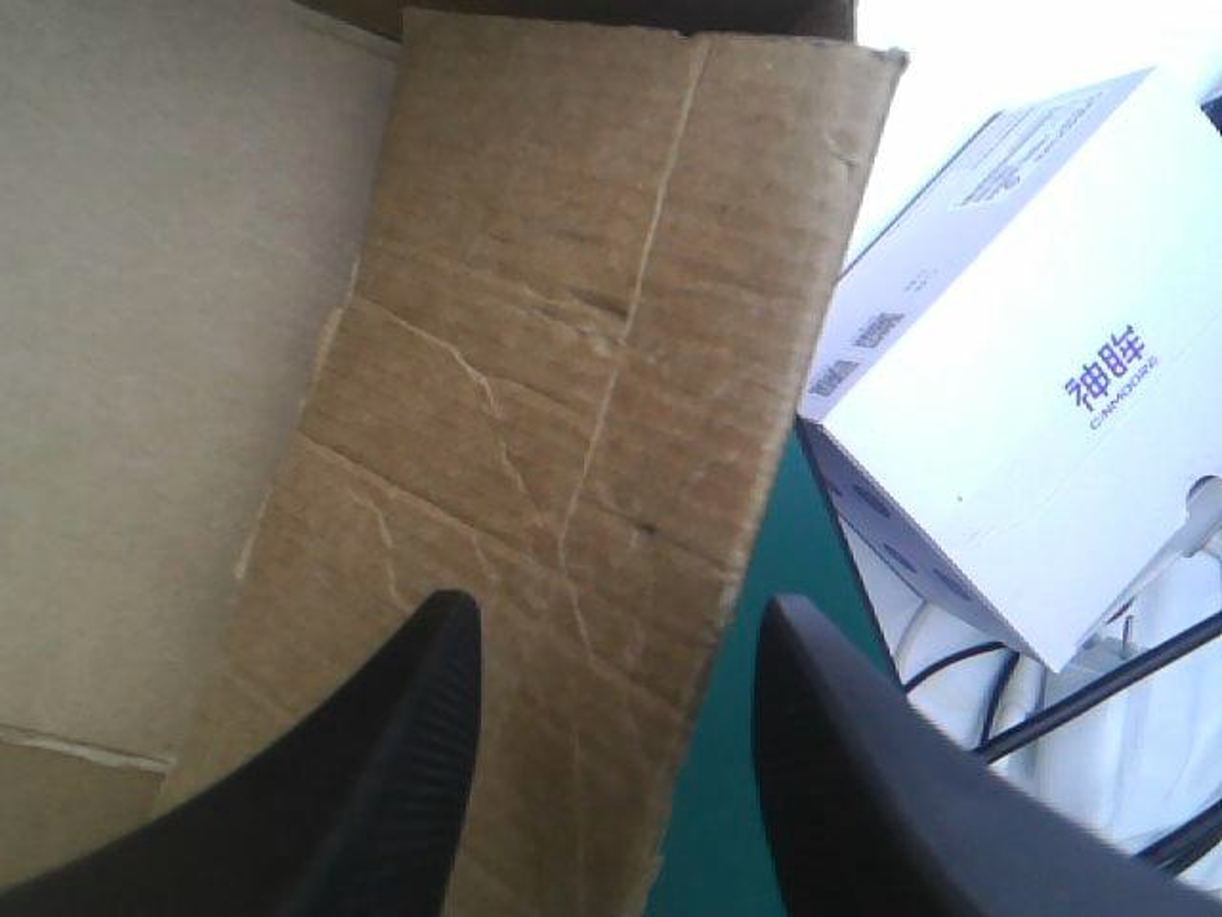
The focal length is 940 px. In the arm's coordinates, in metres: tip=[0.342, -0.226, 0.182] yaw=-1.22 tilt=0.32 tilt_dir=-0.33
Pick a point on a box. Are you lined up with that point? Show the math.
Box: at (1012, 430)
Going straight down, the gripper lands at: (519, 486)
Gap right in the picture ~ 0.136 m
Gap up in the picture ~ 0.014 m
Picture right, in the arm's axes = (cos(yaw), sin(yaw)) = (cos(-1.22), sin(-1.22)) = (0.344, -0.939)
Picture up, in the arm's axes = (-sin(yaw), cos(yaw)) = (0.939, 0.344)
Move = gap right * picture right + gap up * picture up = 0.136 * (0.344, -0.939) + 0.014 * (0.939, 0.344) = (0.060, -0.123) m
Target = tip + move = (0.342, -0.226) + (0.060, -0.123) = (0.402, -0.349) m
Length of the move = sqrt(0.060**2 + (-0.123)**2) = 0.137 m
Lined up (within 0.02 m)? 0.137 >= 0.02, so no
